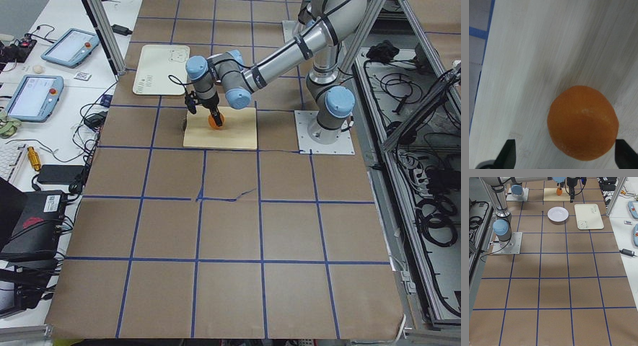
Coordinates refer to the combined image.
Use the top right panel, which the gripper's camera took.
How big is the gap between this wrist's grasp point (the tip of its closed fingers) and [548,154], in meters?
0.092

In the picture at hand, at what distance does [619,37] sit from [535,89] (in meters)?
0.114

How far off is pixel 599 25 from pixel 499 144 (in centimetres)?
20.4

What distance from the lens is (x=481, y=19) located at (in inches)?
7.30

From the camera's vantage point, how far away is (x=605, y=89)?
0.204 m

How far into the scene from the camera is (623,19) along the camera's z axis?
6.94 inches

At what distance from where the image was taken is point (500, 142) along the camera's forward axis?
23.1cm

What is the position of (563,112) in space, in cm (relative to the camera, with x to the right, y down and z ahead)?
(0.9, 2.6, 15.2)

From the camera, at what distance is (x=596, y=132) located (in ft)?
0.471

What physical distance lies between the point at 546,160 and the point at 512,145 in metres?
0.128

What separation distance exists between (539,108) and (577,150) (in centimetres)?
8.0

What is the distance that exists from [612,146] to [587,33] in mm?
164

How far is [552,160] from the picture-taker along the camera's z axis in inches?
9.58

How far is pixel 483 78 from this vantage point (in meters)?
0.197

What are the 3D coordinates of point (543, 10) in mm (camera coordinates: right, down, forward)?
(-11, -78, 172)

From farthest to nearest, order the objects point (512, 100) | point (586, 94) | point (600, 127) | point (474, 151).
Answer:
point (474, 151) > point (512, 100) > point (586, 94) > point (600, 127)

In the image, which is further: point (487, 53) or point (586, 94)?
point (487, 53)

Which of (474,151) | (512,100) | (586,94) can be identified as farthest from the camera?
(474,151)

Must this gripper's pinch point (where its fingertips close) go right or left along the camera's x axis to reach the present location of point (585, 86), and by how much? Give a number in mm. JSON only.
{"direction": "right", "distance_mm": 28}

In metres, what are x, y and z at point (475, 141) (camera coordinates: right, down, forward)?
(-0.112, 0.082, 0.232)

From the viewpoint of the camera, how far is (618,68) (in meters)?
0.195

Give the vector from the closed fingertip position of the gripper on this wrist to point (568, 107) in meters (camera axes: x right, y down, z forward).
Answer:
(0.003, -0.037, -0.008)

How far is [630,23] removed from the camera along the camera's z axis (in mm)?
177

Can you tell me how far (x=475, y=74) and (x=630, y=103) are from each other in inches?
7.98

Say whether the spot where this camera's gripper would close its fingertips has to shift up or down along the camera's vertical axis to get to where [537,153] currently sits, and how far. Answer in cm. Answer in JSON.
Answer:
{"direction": "down", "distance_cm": 4.2}

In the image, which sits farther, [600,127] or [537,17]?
[537,17]

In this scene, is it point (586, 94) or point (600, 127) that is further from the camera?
point (586, 94)
